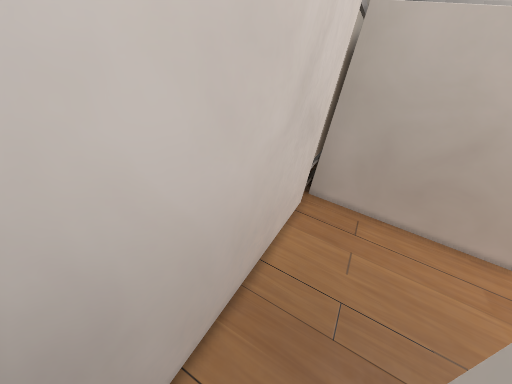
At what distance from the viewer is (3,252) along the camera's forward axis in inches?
5.47

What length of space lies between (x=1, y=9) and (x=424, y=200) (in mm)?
1282

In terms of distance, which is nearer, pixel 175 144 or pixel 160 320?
pixel 175 144

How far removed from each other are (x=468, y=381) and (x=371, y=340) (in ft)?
1.82

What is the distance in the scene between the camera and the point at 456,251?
1017 mm

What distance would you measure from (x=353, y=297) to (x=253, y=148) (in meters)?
0.63

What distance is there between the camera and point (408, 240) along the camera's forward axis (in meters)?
1.03

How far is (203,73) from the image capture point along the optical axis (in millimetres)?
232

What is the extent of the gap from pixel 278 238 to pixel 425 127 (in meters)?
0.76

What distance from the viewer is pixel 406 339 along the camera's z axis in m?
0.63

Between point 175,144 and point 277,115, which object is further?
point 277,115

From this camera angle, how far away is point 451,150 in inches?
34.92

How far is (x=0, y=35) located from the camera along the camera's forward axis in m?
0.11

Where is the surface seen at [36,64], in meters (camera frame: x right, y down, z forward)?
(-0.123, -0.071, 0.121)

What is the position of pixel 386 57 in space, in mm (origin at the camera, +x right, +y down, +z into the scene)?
(521, -537, 867)

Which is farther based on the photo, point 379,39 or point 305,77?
point 379,39

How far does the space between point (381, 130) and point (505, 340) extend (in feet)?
2.71

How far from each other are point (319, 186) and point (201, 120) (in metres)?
1.06

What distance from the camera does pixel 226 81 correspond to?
0.27m

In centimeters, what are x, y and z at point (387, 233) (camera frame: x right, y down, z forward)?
(64.1, 20.2, 105.9)

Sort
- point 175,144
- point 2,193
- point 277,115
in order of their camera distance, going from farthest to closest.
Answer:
point 277,115, point 175,144, point 2,193

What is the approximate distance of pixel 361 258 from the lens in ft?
2.92

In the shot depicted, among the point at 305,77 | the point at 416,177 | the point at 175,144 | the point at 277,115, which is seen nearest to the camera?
the point at 175,144
